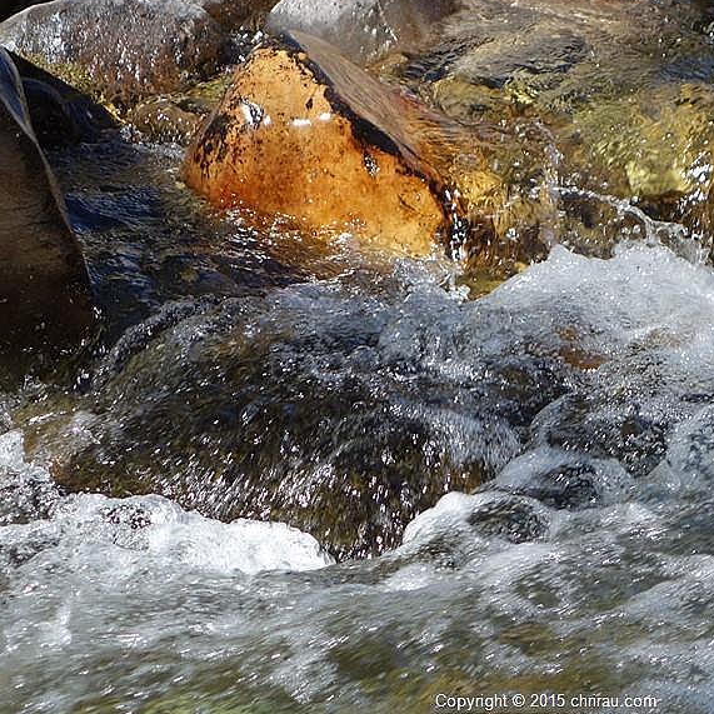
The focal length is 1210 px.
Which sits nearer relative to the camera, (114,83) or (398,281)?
(398,281)

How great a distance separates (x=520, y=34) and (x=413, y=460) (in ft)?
12.1

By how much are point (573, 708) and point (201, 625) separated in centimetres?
97

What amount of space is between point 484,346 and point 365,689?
6.36ft

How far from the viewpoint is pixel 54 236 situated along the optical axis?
12.1 feet

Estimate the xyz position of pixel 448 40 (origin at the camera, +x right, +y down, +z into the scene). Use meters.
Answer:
(0.48, -1.67, 6.36)

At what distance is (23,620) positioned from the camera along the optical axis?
8.85 ft

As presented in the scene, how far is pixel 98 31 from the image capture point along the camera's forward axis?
6317 mm

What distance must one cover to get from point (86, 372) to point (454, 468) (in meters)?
1.26

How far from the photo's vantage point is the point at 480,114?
218 inches

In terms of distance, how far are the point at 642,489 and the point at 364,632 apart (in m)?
1.01

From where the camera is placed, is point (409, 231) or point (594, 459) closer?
point (594, 459)

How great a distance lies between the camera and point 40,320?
3811mm

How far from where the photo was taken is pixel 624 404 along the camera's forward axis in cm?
350

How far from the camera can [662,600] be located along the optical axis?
232 centimetres

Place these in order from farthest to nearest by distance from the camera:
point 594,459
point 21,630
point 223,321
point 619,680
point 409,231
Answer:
1. point 409,231
2. point 223,321
3. point 594,459
4. point 21,630
5. point 619,680

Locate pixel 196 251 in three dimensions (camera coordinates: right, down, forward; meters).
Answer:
(-0.61, -0.40, 4.63)

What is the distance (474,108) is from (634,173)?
929 millimetres

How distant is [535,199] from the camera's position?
497cm

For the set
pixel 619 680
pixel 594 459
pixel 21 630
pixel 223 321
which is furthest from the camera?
pixel 223 321

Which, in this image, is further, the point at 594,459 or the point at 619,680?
the point at 594,459

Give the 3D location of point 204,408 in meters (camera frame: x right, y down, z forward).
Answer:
(-0.45, 0.15, 3.55)

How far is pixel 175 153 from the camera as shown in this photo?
5.72m
